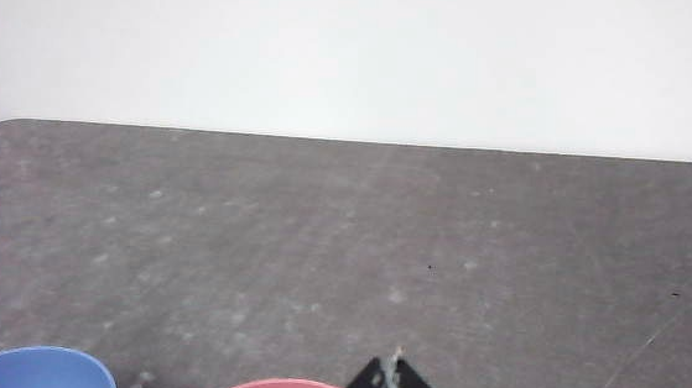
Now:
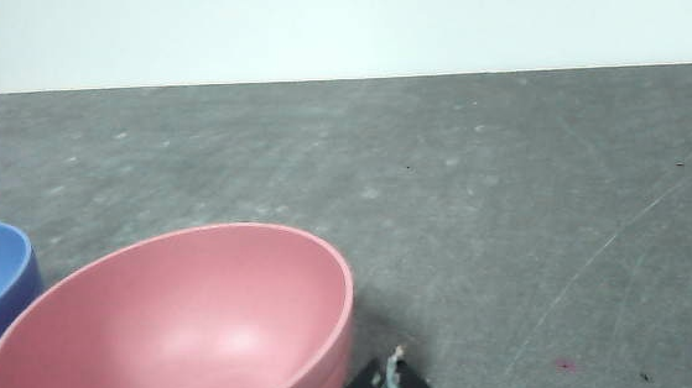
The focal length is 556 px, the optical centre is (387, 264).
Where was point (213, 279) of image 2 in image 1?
out of view
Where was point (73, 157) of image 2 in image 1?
[113, 218]
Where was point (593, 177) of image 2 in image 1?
[598, 300]
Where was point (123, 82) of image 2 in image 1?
[151, 121]
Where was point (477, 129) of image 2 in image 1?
[493, 225]
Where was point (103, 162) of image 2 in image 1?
[142, 228]
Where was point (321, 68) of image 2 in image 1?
[345, 129]
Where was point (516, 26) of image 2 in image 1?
[534, 112]
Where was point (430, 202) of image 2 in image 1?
[451, 313]
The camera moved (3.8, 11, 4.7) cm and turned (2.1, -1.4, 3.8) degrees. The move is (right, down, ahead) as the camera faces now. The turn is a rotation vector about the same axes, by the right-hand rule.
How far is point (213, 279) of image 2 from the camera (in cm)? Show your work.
Match in image 1: out of view, so can't triangulate
Depth by eye ~ 30.7 cm
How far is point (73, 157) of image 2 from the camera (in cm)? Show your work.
Match in image 1: (113, 218)
Lens distortion: small
With the camera's turn undone = (113, 218) rotated by (-2.1, 1.4, -3.8) degrees = (128, 256)
Parallax in y = 256 - 157 = 99 px
Pixels from centre = 256 - 264 = -8 px
Depth = (focal length * move down - pixels from centre * move ahead) / parallax = (556 * 11 - (-8) * 4.7) / 99 = (6116 - (-37.6)) / 99 = 6153.6 / 99 = 62.2 cm
